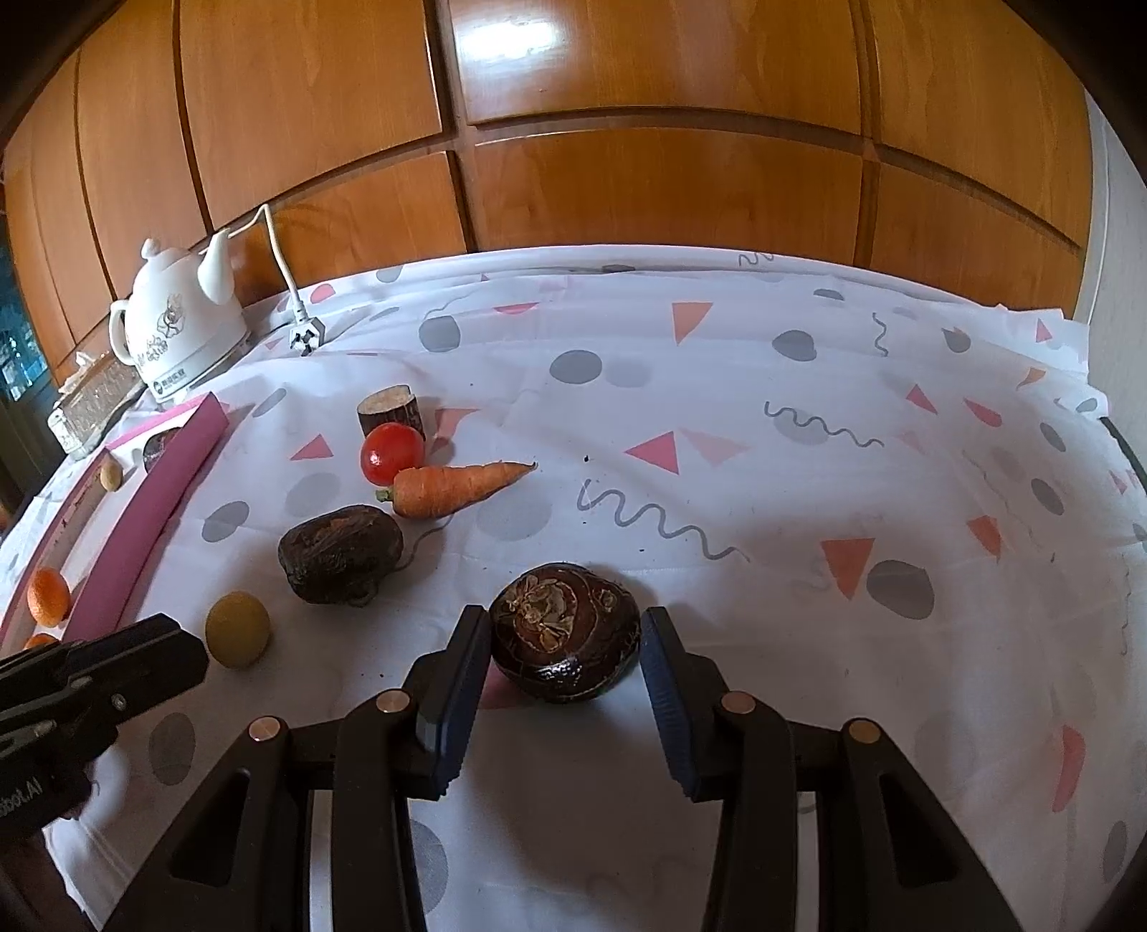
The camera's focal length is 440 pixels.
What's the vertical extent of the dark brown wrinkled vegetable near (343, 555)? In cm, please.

Its top is 2.3 centimetres up.

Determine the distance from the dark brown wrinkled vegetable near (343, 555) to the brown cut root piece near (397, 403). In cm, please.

Roughly 9.3 centimetres in a straight line.

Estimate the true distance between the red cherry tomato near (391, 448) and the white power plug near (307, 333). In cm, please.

My estimate is 23.9 centimetres.

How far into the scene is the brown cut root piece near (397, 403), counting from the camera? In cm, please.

I'd say 19.7 centimetres.

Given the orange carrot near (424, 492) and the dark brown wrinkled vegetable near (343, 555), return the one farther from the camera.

The orange carrot, I'd say.

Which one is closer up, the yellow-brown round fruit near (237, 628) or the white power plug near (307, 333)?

the yellow-brown round fruit

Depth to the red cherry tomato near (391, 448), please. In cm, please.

17.9 centimetres.

